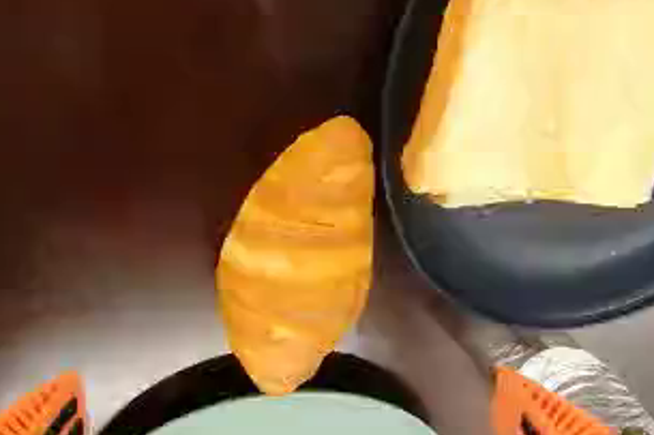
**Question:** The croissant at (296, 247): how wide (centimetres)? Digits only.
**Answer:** 6.4

